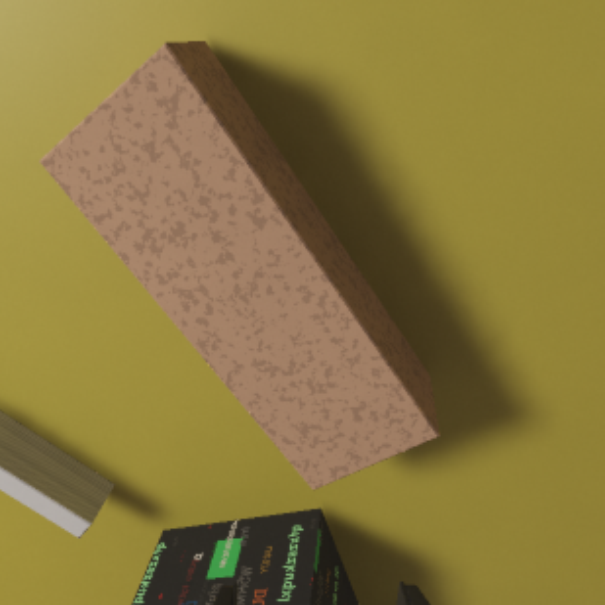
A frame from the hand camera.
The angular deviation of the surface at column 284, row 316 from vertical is 90°.
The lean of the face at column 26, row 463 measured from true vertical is 0°.
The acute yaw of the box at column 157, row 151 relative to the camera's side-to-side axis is 55°.
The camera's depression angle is 65°.
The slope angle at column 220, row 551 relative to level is 90°.
